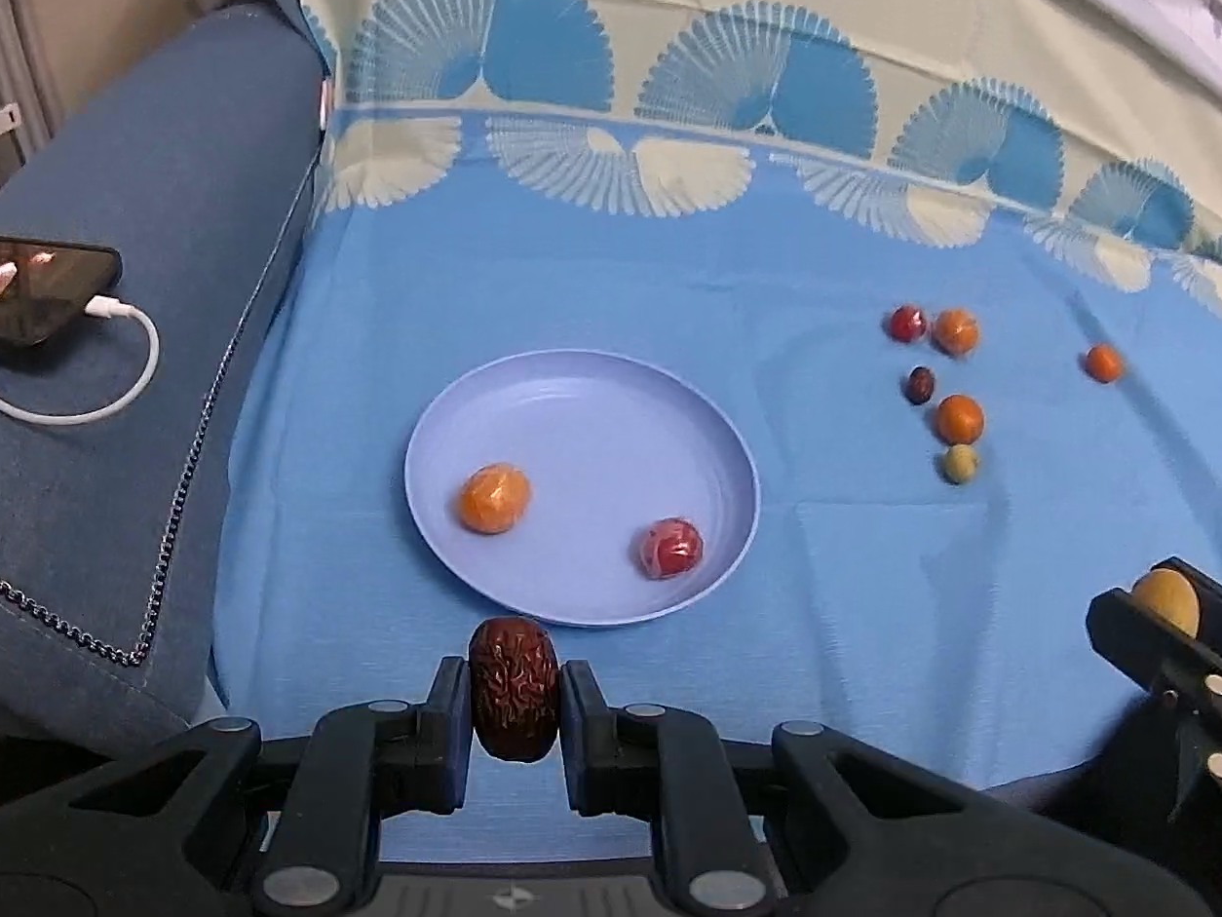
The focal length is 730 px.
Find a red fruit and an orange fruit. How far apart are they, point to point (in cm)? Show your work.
Red fruit: pixel (672, 546), depth ≈ 36.7 cm
Orange fruit: pixel (493, 497), depth ≈ 37.8 cm
Offset in the image plane ≈ 9.6 cm
Depth offset = 37.8 - 36.7 = 1.1 cm
Distance = sqrt(offset in the image plane^2 + depth offset^2) = sqrt(9.6^2 + 1.1^2) = 9.7 cm
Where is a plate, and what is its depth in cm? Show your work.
Pixel: (618, 444)
Opposite edges: (405, 488), (758, 488)
Size in pixels = 758 - 405 = 353 px
Real size ≈ 19.7 cm
Depth = focal length * real size / size in pixels = 730 * 19.7 / 353 = 40.7 cm
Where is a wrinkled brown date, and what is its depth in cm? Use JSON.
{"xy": [515, 700], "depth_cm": 13.0}
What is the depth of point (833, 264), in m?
0.579
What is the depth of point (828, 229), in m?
0.613
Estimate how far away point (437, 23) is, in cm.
58.3
